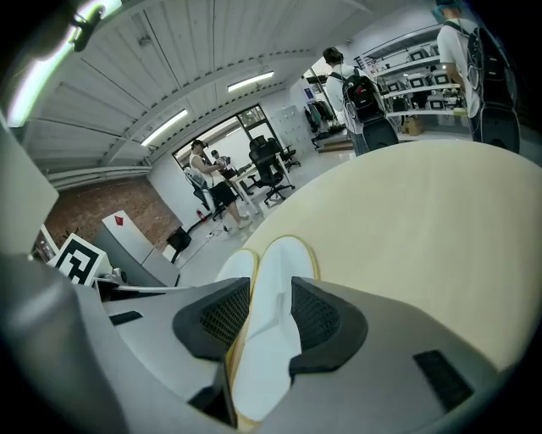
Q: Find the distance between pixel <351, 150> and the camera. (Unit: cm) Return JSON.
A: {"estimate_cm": 278.2}
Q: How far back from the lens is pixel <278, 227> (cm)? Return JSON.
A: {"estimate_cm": 33.3}
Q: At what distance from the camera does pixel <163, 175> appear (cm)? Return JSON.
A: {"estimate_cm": 342.4}
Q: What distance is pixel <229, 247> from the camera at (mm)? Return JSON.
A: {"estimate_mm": 1948}
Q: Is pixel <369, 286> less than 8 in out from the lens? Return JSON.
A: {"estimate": true}
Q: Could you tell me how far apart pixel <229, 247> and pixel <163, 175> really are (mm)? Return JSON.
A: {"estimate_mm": 3661}
